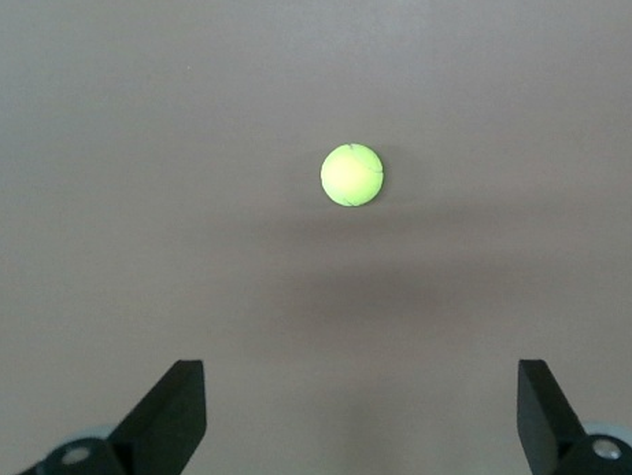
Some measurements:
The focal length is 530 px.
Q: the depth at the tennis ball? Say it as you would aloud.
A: Twenty-two inches.
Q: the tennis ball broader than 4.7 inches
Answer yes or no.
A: No.
